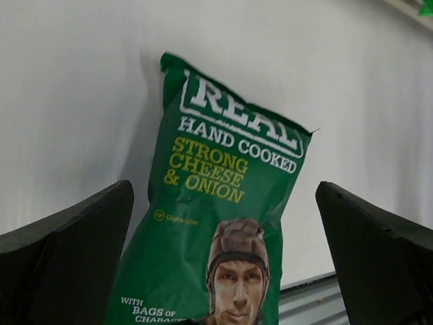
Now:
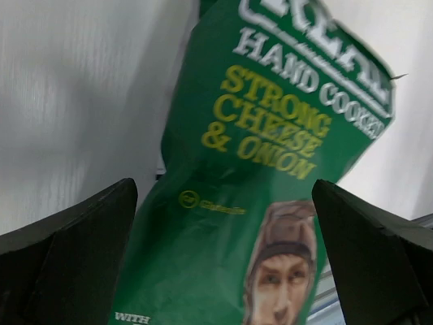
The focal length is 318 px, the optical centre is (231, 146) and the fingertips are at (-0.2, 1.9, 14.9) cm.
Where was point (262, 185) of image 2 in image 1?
[208, 206]
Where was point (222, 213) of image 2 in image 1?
[181, 223]
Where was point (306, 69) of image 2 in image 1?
[224, 133]
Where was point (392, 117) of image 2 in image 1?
[303, 157]
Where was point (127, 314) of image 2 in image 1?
[128, 298]
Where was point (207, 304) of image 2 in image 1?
[180, 289]
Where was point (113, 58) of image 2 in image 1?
[115, 144]
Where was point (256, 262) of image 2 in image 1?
[213, 262]
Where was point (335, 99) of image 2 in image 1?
[249, 149]
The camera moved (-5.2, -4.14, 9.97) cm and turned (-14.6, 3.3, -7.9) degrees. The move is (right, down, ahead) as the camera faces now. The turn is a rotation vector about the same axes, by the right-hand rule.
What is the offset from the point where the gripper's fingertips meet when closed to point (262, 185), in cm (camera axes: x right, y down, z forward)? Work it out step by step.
In image 1: (208, 206)
Lens distortion: small
With the camera's turn undone = (208, 206) rotated by (14.6, -3.3, 7.9) degrees = (187, 120)
Disparity in x = 187 - 262 = -75 px
Pixels from centre = 187 - 231 = -44 px
Depth = (focal length * move right - pixels from centre * move ahead) / disparity = (318 * (-5.2) - (-44) * 9.97) / (-75) = (-1653.6 - (-438.68)) / (-75) = -1214.92 / (-75) = 16.2 cm
Right of the camera = (x - centre x) * depth / focal length = (262 - 231) * 16.2 / 318 = 1.6 cm
Down from the camera = (y - centre y) * depth / focal length = (185 - 146) * 16.2 / 318 = 2.0 cm
Offset = (right, down, depth) - fingertips = (1.6, 2.0, 16.2) - (-0.2, 1.9, 14.9) = (1.8, 0.1, 1.3) cm
Between the fingers? maybe
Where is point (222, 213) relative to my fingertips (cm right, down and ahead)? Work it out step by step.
In image 1: (181, 223)
Lens distortion: small
With the camera's turn undone = (181, 223) rotated by (14.6, -3.3, 7.9) degrees = (159, 132)
Disparity in y = 132 - 213 = -81 px
Pixels from centre = 132 - 146 = -14 px
Depth = (focal length * move down - pixels from centre * move ahead) / disparity = (318 * (-4.14) - (-14) * 9.97) / (-81) = (-1316.52 - (-139.58)) / (-81) = -1176.94 / (-81) = 14.5 cm
Right of the camera = (x - centre x) * depth / focal length = (222 - 231) * 14.5 / 318 = -0.4 cm
Down from the camera = (y - centre y) * depth / focal length = (213 - 146) * 14.5 / 318 = 3.1 cm
Offset = (right, down, depth) - fingertips = (-0.4, 3.1, 14.5) - (-0.2, 1.9, 14.9) = (-0.2, 1.2, -0.4) cm
Between the fingers? yes
